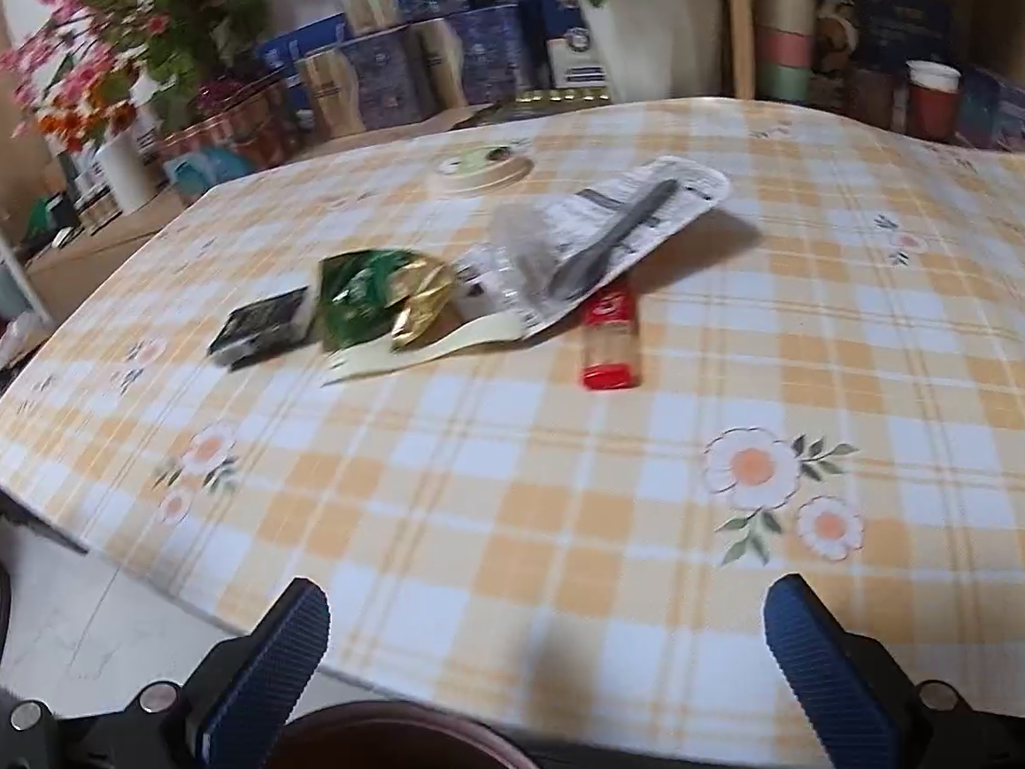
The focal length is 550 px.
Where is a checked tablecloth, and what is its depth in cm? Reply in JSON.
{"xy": [945, 306], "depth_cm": 24.7}
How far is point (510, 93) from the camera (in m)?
0.733
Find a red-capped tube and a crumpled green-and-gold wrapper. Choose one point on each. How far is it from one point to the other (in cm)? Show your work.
Red-capped tube: at (612, 337), depth ~ 25.3 cm
Crumpled green-and-gold wrapper: at (380, 295), depth ~ 27.5 cm
Difference across the image ~ 12.3 cm
Depth difference = 27.5 - 25.3 = 2.2 cm
Distance = sqrt(difference across the image**2 + depth difference**2) = sqrt(12.3**2 + 2.2**2) = 12.5 cm
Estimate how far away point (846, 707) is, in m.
0.070
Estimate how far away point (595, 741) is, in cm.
14.3
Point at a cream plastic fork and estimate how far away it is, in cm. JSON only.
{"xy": [423, 353], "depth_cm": 27.2}
